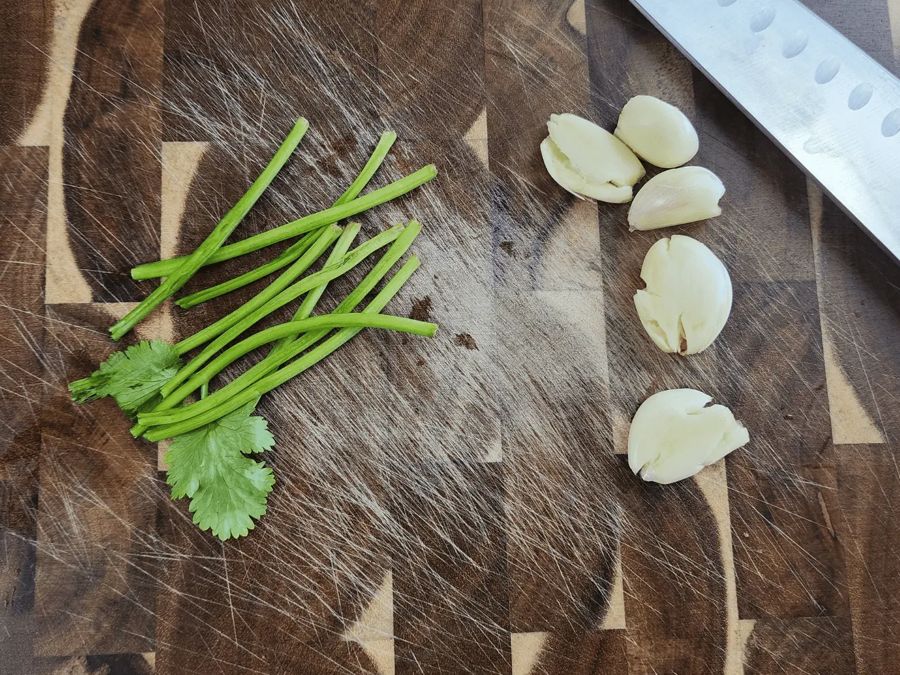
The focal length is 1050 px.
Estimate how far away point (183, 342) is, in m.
0.289
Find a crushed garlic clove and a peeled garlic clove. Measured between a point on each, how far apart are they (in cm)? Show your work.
Crushed garlic clove: at (683, 294), depth ≈ 29.2 cm
Peeled garlic clove: at (680, 435), depth ≈ 28.6 cm
Offset in the image plane ≈ 3.8 cm
Depth offset = 29.2 − 28.6 = 0.6 cm
Distance = √(offset in the image plane² + depth offset²) = √(3.8² + 0.6²) = 3.8 cm
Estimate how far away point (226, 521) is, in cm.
28.3
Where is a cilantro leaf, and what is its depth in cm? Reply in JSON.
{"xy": [223, 473], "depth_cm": 28.1}
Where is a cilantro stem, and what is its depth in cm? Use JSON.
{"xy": [279, 375], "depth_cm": 28.8}
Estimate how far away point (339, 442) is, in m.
0.294
